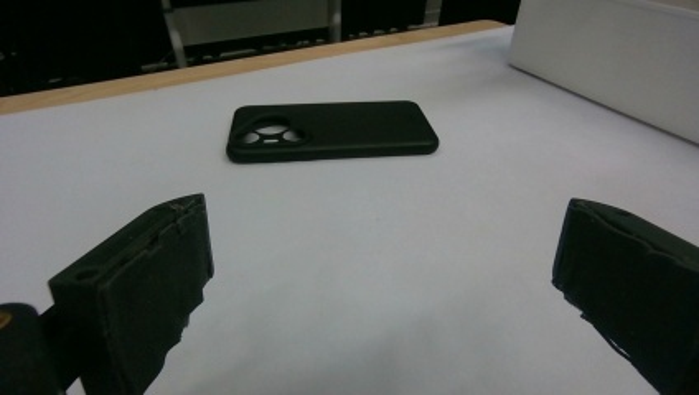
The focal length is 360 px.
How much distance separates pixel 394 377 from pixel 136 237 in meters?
0.126

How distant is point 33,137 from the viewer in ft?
0.932

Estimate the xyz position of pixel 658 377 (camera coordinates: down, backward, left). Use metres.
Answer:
(0.033, -0.066, -0.057)

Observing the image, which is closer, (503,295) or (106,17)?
(503,295)

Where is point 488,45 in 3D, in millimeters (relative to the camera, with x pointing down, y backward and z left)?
(-214, -497, -194)

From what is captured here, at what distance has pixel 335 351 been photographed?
0.162 m

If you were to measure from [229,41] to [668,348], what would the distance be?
181.6 cm

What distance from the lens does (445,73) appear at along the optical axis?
413mm

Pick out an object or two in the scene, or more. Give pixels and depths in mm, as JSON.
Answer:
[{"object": "phone", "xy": [330, 129], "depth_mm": 289}]

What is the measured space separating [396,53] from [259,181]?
29.7cm

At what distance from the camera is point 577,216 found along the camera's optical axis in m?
0.083

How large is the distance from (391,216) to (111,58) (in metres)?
1.709

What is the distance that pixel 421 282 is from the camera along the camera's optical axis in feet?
0.630

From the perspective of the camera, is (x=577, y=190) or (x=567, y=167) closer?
(x=577, y=190)

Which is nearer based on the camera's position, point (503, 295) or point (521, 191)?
point (503, 295)

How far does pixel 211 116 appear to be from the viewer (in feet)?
1.050

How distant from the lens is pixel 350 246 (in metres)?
0.210

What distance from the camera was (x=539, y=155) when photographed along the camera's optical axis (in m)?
0.291
